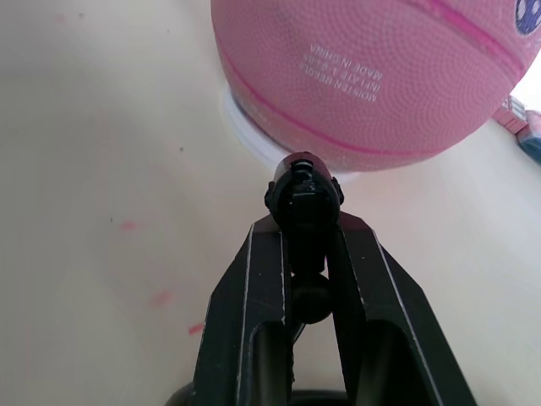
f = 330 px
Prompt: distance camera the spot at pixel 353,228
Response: 7.9 cm

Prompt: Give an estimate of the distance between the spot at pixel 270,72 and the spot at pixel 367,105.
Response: 4.6 cm

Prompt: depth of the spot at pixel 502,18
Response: 12.0 cm

